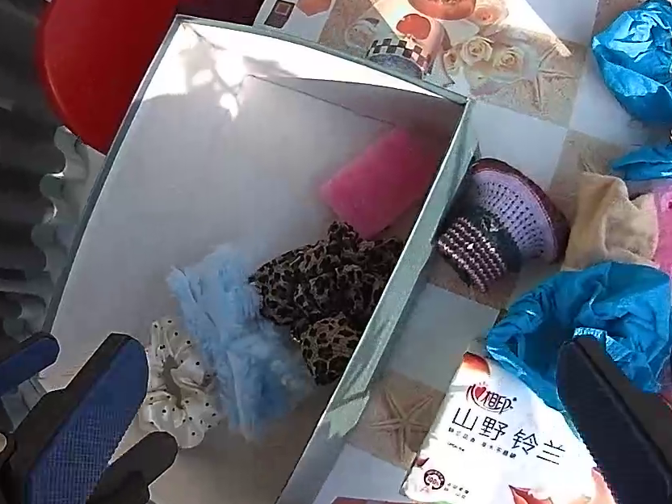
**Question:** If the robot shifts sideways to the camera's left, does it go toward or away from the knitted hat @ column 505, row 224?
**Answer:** away from

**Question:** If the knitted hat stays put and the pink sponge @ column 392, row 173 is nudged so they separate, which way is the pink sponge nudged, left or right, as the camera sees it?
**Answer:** left

